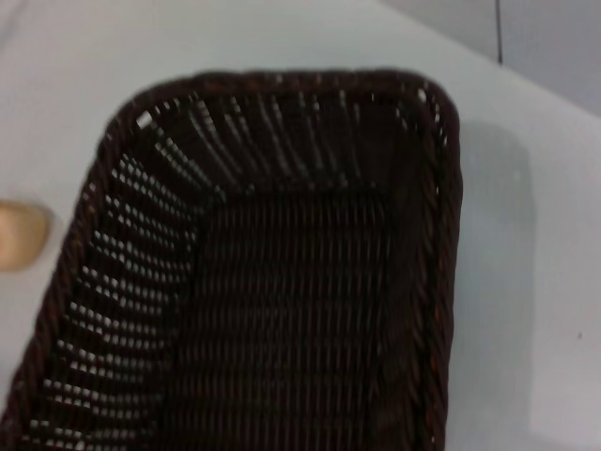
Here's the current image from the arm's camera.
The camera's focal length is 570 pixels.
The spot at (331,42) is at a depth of 461 millimeters.
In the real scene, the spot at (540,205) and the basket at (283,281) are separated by 181 millimeters, point to point.
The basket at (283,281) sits 404 millimeters from the camera.
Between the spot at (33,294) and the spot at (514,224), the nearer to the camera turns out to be the spot at (514,224).
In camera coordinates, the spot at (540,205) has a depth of 380 millimeters.
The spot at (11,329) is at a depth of 449 millimeters.
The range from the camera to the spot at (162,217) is 412 millimeters.
